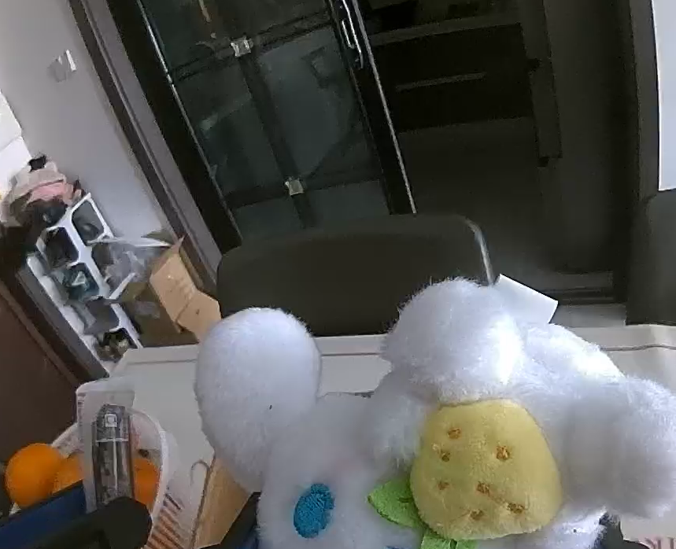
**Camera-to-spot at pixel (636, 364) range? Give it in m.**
About 0.41m

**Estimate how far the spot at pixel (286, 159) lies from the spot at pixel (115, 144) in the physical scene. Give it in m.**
About 0.63m

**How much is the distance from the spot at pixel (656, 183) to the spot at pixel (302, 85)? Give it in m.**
About 1.03m

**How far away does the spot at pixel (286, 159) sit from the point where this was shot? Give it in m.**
About 1.55m

